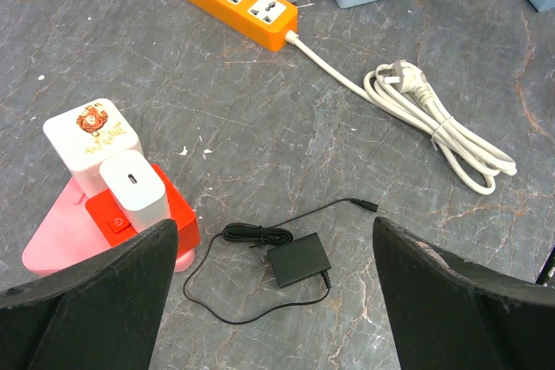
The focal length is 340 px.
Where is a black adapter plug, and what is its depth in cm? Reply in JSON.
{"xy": [298, 259], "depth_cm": 29.5}
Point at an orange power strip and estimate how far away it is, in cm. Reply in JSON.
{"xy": [262, 15], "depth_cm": 38.3}
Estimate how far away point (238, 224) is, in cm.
32.2
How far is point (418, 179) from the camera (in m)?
0.35
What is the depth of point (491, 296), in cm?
6.8
